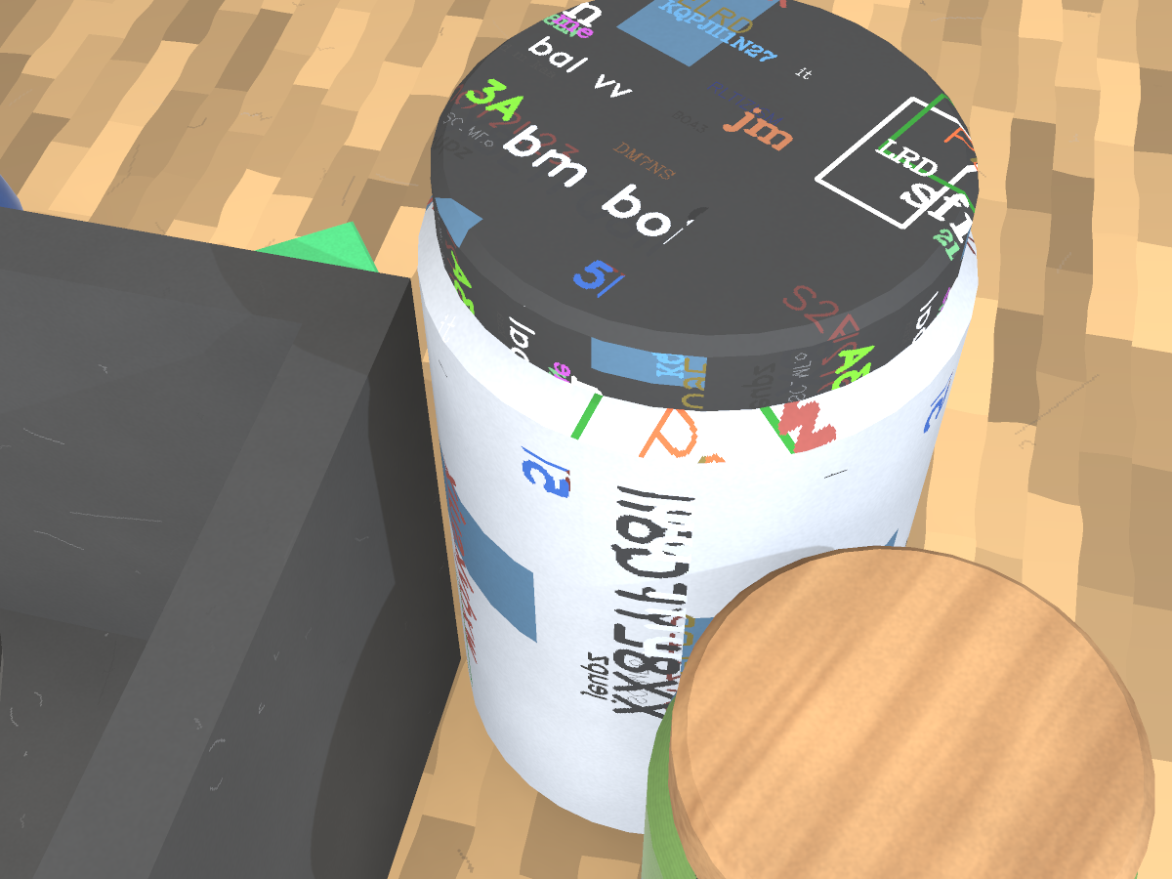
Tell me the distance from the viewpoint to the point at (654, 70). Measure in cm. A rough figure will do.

around 23 cm

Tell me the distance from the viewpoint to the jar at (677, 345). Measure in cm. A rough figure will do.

around 20 cm

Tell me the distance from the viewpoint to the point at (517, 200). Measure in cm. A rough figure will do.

around 21 cm

